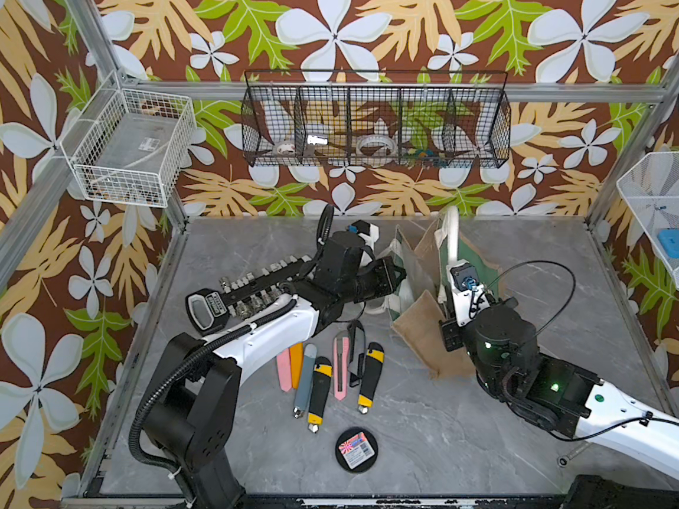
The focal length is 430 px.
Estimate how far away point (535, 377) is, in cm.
57.1
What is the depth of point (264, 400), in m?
0.902
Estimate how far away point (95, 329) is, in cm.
88.6
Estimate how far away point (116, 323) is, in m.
0.960
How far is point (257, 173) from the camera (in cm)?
115.1
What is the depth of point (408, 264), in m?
0.913
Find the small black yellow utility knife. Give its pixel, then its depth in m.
(374, 355), 0.947 m
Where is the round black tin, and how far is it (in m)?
(356, 450), 0.821 m
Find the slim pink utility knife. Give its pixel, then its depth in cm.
(340, 344), 96.6 cm
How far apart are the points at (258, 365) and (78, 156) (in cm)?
54.2
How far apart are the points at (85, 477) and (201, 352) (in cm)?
63.2
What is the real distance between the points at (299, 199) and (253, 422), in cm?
60.8
